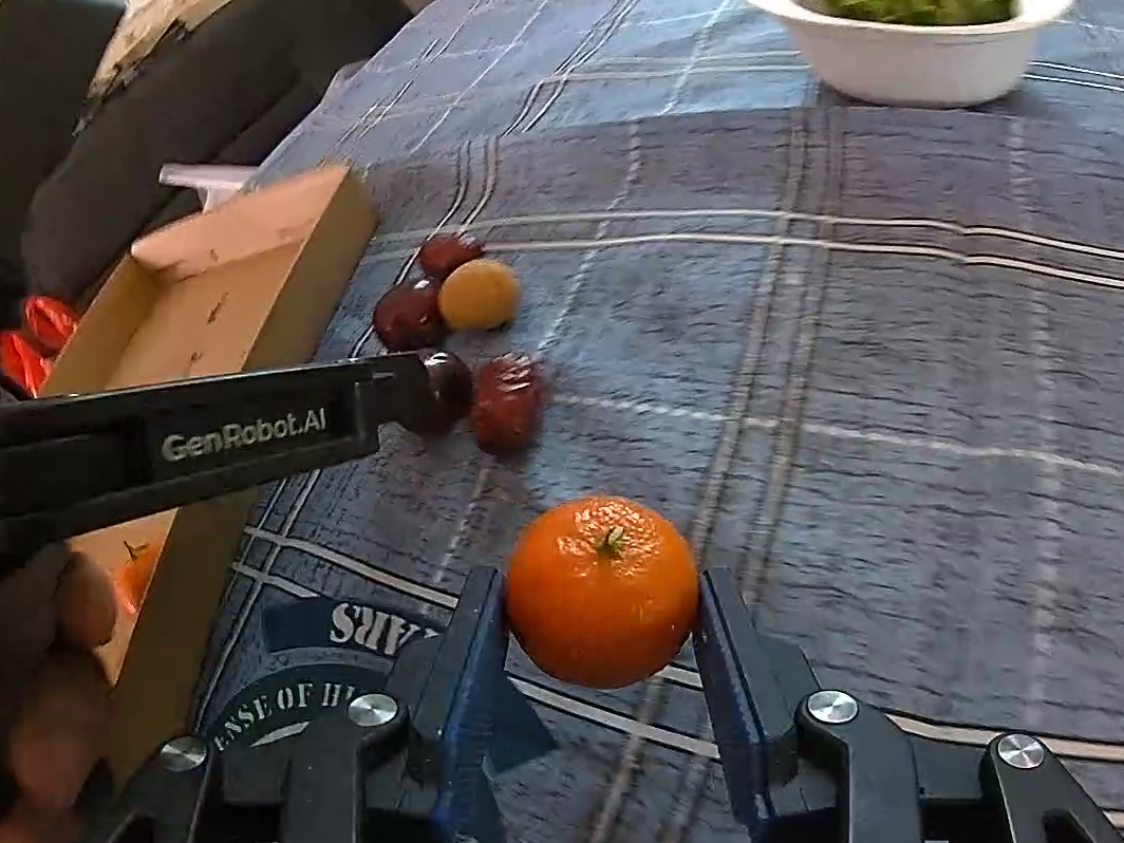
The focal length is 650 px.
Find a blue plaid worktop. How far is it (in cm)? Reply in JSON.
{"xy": [1003, 378], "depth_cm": 15.0}
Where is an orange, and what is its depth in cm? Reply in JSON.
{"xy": [601, 589], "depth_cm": 10.3}
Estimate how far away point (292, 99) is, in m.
1.006
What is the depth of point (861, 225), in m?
0.198
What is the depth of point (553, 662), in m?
0.106
